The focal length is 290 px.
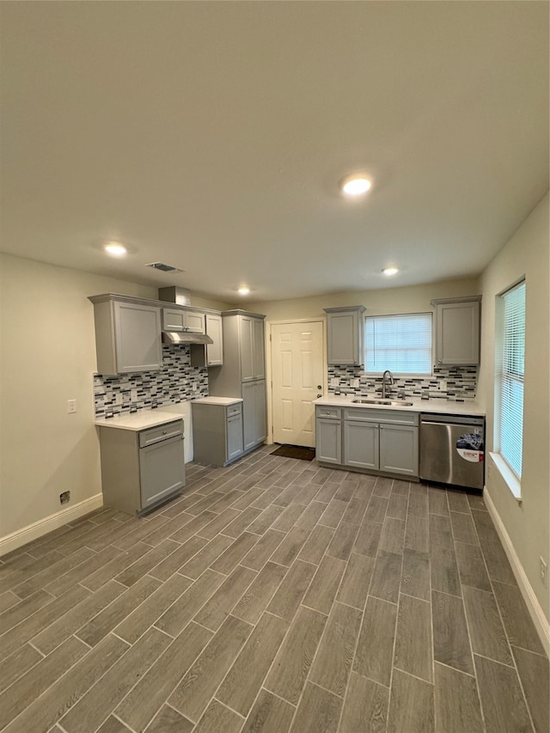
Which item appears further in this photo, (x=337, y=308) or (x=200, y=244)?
(x=337, y=308)

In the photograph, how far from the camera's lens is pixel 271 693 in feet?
4.56

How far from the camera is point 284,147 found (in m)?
1.29

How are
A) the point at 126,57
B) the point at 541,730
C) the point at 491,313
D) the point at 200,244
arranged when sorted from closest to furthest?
the point at 126,57 → the point at 541,730 → the point at 200,244 → the point at 491,313

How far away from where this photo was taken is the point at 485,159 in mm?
1396

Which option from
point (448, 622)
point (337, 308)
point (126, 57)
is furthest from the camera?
point (337, 308)

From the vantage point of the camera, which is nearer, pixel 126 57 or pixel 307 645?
pixel 126 57

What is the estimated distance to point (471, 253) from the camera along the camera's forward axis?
274 cm

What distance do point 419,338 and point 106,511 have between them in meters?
4.38

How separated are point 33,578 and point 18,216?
2525mm

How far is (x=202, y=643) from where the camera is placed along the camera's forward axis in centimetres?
164

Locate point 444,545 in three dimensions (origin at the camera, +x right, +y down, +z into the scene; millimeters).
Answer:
(1387, 1461, 2410)

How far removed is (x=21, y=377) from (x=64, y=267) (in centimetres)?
112

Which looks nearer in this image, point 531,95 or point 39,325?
point 531,95

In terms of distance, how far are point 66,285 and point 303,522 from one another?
3.26 meters

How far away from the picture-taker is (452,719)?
50.1 inches

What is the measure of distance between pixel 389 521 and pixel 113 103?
3386mm

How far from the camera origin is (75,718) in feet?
4.29

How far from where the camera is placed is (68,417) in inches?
115

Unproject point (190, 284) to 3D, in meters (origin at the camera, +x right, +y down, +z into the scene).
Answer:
(-1.08, -1.05, 3.76)

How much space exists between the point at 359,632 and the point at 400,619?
0.27 metres

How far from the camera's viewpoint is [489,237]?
2.37 meters

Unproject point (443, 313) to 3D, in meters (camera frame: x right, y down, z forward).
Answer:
(2.08, -0.66, 3.63)
